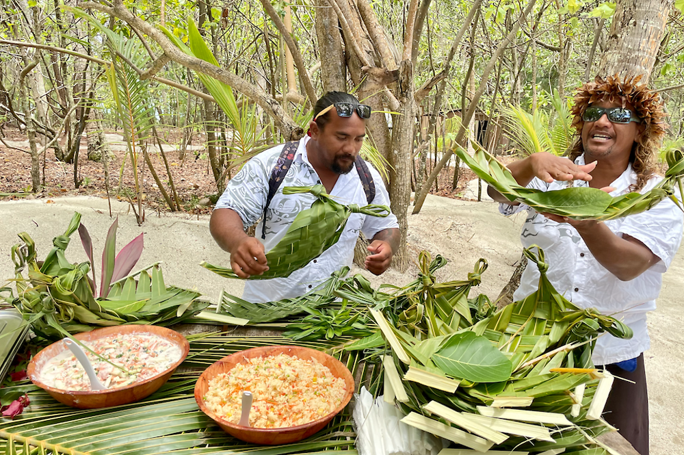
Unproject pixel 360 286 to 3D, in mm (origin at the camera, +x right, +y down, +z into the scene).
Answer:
(64, 209, 1631)

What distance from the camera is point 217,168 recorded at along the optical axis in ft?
21.0

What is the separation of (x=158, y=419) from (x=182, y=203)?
5.31 metres

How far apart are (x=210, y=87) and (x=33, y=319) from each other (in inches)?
94.3

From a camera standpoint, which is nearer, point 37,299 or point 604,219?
point 604,219

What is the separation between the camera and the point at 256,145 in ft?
14.8

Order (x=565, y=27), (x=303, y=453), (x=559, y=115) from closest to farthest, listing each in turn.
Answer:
(x=303, y=453)
(x=559, y=115)
(x=565, y=27)

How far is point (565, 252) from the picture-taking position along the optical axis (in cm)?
164

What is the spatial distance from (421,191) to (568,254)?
4874 mm

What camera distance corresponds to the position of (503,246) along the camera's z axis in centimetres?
606

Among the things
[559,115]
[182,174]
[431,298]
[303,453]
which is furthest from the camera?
[182,174]

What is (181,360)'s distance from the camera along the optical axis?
3.99 feet

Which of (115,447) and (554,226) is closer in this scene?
(115,447)

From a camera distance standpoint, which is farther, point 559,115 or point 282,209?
point 559,115

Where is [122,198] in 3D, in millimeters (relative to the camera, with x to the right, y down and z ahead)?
(-2871, -384, 5988)

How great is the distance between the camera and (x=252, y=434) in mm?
978

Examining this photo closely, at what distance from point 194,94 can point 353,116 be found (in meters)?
2.32

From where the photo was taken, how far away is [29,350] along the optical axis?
139 centimetres

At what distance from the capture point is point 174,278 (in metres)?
4.34

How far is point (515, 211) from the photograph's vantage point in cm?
184

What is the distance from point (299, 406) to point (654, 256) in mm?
1210

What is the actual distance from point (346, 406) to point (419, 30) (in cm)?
385

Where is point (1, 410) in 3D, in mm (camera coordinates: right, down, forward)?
(-833, 447, 1123)
